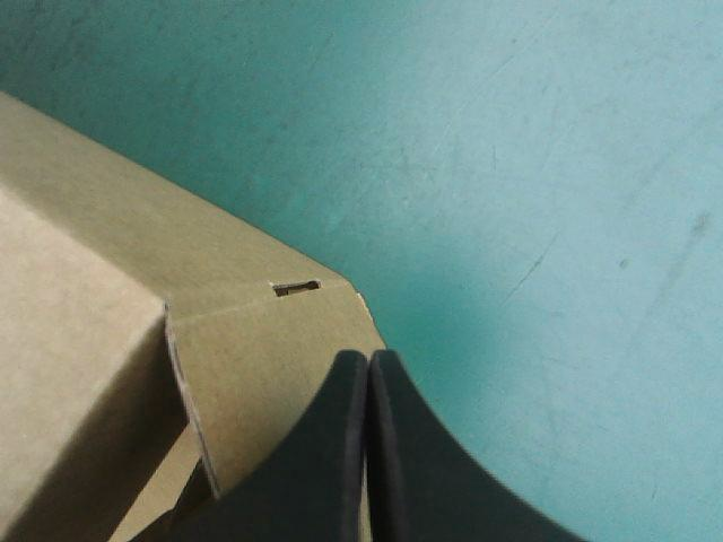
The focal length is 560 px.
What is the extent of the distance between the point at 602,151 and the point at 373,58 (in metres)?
0.114

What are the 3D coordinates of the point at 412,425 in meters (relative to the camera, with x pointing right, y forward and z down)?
(0.008, 0.088, 0.028)

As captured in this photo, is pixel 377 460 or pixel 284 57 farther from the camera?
pixel 284 57

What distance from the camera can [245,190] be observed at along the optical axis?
10.92 inches

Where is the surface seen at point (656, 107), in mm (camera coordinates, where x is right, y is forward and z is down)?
(131, 250, -61)

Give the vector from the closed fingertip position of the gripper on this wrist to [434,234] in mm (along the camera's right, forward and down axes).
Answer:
(34, 141, -37)

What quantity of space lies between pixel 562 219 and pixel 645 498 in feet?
0.420

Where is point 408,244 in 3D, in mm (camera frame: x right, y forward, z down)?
(23, 265, 0)

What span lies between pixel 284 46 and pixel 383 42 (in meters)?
0.049

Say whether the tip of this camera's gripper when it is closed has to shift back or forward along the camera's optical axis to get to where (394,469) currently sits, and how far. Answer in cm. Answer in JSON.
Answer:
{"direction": "back", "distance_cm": 4.6}

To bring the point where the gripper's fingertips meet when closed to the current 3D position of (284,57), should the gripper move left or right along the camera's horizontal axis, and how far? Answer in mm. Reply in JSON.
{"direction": "left", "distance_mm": 39}

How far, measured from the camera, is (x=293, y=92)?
0.274 meters

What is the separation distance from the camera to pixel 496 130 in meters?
0.260

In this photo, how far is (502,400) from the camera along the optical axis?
0.257 metres

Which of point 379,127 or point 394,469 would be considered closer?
point 394,469

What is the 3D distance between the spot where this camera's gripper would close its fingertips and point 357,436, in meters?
0.036

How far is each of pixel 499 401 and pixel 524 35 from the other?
0.169m

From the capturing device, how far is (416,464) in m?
0.077

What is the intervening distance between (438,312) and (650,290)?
9.3 centimetres

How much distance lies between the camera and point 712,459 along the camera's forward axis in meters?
0.244

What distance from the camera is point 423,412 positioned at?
9.2 cm

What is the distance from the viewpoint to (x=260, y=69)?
0.907 feet

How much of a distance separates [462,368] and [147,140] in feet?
0.632

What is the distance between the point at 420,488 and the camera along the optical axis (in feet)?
0.232
